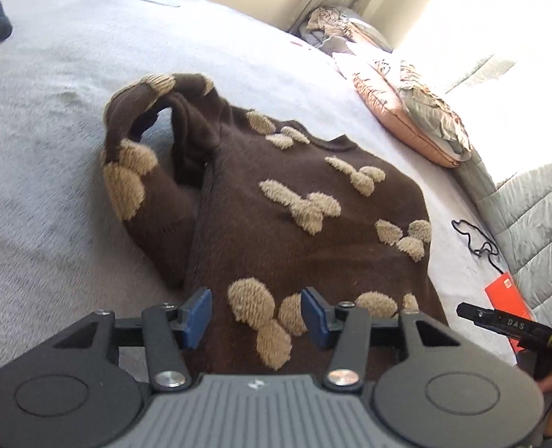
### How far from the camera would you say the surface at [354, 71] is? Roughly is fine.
42 inches

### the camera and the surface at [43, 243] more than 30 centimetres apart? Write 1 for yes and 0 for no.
0

